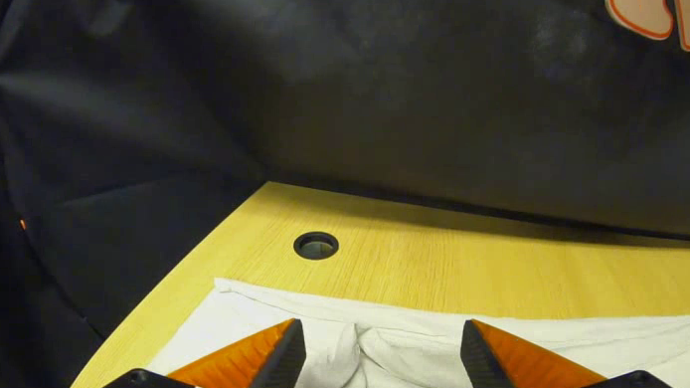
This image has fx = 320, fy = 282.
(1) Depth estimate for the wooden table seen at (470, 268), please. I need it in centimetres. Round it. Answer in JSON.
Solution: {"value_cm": 34}
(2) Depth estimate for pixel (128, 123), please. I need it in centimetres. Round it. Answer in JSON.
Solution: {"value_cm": 37}
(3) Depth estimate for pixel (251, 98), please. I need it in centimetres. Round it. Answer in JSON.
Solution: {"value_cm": 34}
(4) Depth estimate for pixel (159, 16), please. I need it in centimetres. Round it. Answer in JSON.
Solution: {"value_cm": 27}
